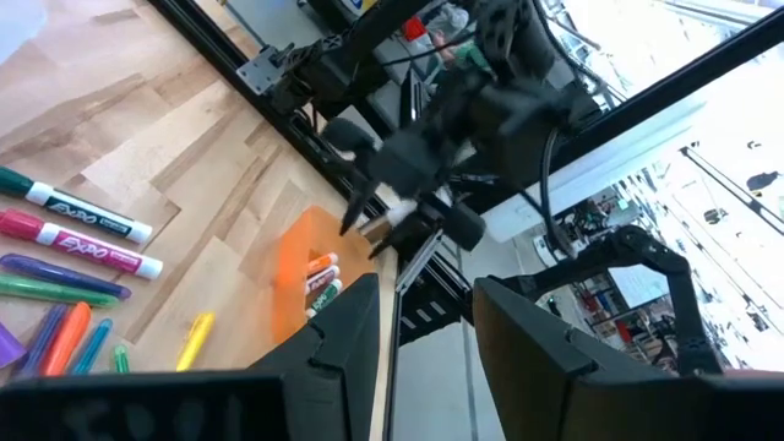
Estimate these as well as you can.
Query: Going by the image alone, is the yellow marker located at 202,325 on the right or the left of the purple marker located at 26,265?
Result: Right.
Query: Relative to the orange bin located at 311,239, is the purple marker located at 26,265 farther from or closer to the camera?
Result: Closer.
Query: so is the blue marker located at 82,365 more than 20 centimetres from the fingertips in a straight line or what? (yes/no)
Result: Yes.
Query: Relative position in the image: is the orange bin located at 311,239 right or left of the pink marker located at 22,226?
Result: Right.
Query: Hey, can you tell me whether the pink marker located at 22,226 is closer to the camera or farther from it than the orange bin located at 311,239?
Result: Closer.
